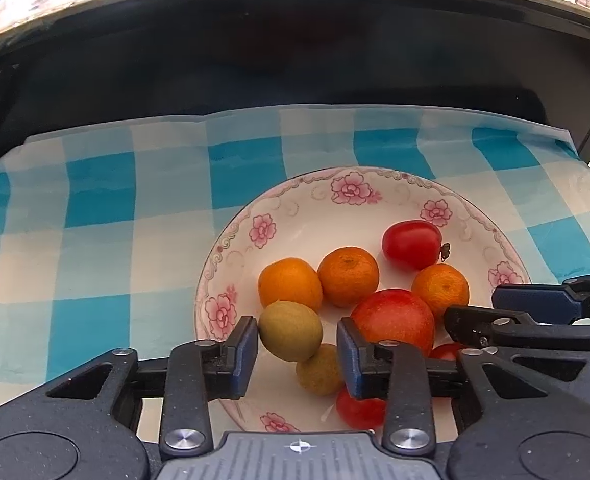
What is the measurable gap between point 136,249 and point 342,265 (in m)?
0.14

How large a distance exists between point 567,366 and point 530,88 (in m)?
0.30

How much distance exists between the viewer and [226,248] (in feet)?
0.67

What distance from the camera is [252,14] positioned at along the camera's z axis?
0.20 m

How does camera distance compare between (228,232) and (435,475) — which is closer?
(435,475)

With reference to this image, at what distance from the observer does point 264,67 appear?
0.24 metres

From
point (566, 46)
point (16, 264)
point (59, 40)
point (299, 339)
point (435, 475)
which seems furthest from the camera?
point (566, 46)

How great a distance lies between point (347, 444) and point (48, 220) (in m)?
0.27

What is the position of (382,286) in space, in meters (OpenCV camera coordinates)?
(0.051, 0.027, 0.218)

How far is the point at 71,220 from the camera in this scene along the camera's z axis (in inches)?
9.60

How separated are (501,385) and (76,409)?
9.9cm

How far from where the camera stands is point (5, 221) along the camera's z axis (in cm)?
23.3

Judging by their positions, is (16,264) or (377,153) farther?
(377,153)

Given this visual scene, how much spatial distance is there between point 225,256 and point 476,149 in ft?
0.76

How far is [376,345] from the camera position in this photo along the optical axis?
11.0 centimetres

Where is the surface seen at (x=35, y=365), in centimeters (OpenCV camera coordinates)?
(-15.7, 7.6, 18.2)

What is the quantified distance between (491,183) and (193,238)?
23.0 centimetres

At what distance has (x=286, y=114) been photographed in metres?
0.27

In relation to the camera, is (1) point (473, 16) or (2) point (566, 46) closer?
(1) point (473, 16)

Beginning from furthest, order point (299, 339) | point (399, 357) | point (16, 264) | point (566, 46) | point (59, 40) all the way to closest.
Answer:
point (566, 46) → point (16, 264) → point (59, 40) → point (299, 339) → point (399, 357)

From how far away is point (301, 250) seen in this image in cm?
22.9

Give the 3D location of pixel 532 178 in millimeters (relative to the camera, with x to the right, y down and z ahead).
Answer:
(203, -53, 278)

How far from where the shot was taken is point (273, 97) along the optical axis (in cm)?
26.3
